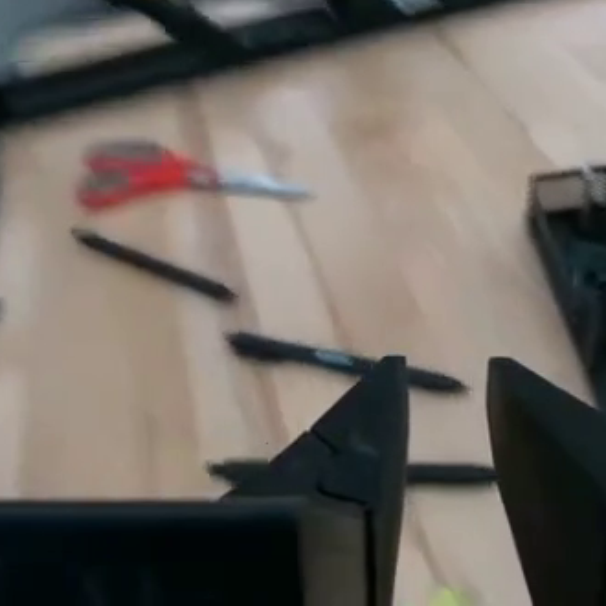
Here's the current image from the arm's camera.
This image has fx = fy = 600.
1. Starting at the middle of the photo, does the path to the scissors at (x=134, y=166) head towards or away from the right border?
away from
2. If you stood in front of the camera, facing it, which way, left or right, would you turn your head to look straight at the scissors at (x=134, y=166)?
right
